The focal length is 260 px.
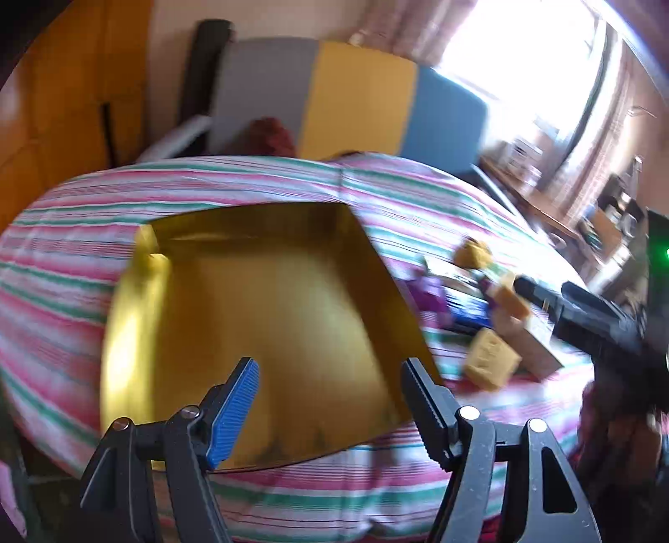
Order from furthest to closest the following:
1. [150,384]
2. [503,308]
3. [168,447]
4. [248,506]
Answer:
[503,308], [150,384], [248,506], [168,447]

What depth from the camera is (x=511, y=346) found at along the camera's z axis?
284mm

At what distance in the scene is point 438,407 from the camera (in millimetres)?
79

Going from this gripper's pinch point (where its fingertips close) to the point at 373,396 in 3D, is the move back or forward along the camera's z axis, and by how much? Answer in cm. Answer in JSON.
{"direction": "forward", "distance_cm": 10.8}

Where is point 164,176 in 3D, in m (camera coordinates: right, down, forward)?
(-0.337, -0.237, 0.408)

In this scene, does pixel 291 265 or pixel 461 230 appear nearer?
pixel 291 265

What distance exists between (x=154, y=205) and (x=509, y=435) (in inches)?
19.94

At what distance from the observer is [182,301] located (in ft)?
0.844

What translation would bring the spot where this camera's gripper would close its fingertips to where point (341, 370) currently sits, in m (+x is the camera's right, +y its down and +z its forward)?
(0.013, 0.044, 0.119)

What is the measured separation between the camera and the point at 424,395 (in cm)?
8.8

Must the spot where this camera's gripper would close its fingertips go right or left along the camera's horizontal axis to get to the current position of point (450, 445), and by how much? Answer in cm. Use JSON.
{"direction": "right", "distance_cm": 3.9}

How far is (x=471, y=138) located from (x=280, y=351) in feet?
3.672

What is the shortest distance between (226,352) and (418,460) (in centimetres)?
21.7

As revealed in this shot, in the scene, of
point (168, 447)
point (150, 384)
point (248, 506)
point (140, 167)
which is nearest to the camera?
point (168, 447)

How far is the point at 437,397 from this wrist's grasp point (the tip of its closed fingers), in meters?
0.062

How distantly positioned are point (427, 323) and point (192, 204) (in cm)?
39.9

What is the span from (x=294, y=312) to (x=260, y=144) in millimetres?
747

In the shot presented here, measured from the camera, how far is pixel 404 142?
85.2 cm

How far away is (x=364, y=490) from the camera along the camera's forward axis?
17.8 centimetres

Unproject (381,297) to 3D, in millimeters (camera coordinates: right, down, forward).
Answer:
(58, 6, 283)

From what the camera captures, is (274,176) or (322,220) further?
(274,176)

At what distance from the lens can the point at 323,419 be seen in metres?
0.216

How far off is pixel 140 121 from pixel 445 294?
4.835ft

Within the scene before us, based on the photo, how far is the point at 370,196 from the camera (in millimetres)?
475

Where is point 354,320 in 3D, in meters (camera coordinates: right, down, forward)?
(0.029, 0.032, 0.290)

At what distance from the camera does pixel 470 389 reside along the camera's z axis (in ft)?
0.844

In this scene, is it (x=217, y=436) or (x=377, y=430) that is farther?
(x=377, y=430)
